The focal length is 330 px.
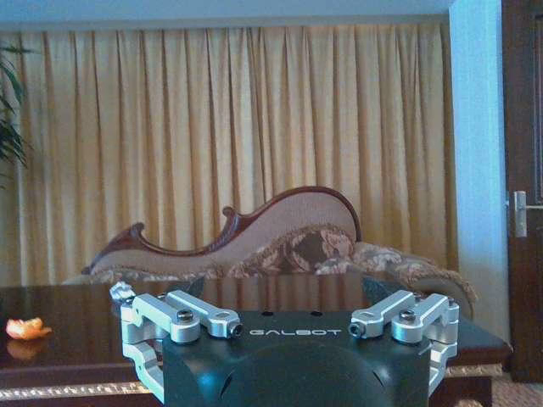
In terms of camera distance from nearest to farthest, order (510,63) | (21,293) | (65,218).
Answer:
(21,293) < (510,63) < (65,218)

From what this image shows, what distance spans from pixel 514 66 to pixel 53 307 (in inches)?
86.15

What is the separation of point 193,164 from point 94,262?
1003 millimetres

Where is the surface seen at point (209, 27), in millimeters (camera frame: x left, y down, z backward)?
(444, -1377, -2541)

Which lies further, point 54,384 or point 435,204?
point 435,204

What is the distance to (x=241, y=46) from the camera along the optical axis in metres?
2.533

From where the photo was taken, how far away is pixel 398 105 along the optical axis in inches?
102.34

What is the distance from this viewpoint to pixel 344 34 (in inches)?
102.82

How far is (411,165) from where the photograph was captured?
2633 mm

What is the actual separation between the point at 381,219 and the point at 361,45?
139.3 cm

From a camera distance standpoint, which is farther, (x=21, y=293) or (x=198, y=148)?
(x=198, y=148)

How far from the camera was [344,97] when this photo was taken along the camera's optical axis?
2.610 metres

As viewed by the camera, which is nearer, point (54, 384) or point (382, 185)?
point (54, 384)

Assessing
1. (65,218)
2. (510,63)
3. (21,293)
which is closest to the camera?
(21,293)

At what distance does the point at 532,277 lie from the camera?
1698mm

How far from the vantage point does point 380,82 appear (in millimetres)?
2628

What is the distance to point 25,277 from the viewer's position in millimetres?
2494

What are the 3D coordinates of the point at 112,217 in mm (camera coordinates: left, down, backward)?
(1200, 89, -2557)

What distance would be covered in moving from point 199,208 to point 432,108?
2008 millimetres

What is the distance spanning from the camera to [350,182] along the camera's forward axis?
2.609 m

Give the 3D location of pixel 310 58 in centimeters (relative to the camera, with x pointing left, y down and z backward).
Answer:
(-34.4, -116.7, -261.9)

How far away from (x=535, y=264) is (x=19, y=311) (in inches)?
84.41

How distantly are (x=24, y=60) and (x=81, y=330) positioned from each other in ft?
9.165
